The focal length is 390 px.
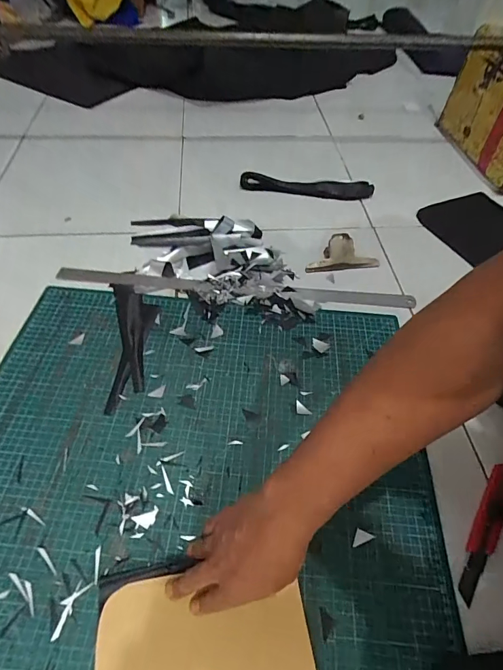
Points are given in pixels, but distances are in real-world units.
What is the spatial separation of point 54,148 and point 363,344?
3.193 feet

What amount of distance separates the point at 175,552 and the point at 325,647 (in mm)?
178

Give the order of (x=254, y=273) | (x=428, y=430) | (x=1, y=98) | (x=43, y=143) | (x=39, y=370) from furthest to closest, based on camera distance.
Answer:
1. (x=1, y=98)
2. (x=43, y=143)
3. (x=254, y=273)
4. (x=39, y=370)
5. (x=428, y=430)

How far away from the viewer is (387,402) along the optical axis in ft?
0.92

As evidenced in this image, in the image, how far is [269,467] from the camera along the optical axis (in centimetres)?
49.0

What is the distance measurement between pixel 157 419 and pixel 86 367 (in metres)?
0.14

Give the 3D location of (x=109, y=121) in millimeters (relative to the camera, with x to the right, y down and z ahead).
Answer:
(-428, -643, 1175)

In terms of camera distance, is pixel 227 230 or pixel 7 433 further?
pixel 227 230

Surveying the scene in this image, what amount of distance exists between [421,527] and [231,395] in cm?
28.1

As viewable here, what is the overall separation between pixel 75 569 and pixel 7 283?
0.47 metres

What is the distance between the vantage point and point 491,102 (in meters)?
0.86

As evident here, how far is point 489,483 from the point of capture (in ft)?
1.60

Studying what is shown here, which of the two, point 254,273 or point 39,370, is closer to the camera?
point 39,370

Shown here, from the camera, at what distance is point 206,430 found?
51.7cm

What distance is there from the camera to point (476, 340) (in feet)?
0.83

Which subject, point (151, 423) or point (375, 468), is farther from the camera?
point (151, 423)

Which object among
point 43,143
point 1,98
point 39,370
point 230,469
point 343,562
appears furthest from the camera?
point 1,98

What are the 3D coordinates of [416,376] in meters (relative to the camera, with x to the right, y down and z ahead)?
(0.114, 0.028, 0.270)

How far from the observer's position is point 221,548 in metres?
0.35

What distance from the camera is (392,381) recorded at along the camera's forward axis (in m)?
0.28

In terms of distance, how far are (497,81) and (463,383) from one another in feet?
2.94

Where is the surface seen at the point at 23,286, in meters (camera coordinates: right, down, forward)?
(-0.385, -0.082, 0.657)

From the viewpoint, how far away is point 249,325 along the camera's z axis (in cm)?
63.0
